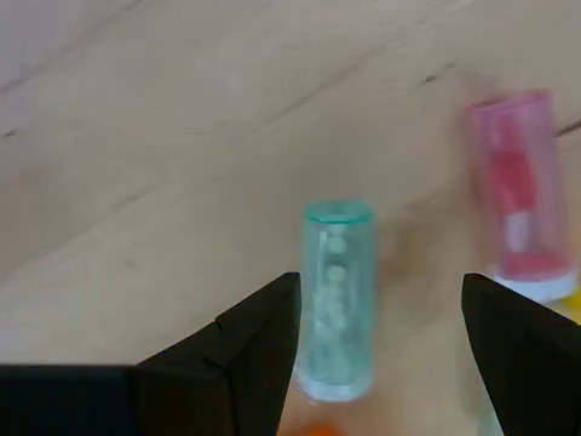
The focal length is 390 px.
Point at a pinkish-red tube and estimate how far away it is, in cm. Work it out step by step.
Location: (518, 193)
Opposite edges: (482, 205), (563, 192)
Apparent size = sqrt((563 - 482)**2 + (205 - 192)**2) = 82 px
Actual size ~ 3.1 cm
Depth = focal length * actual size / apparent size = 390 * 3.1 / 82 = 14.7 cm
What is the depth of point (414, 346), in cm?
17.4
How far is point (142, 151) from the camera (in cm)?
12.9
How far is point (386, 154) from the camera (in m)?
0.141
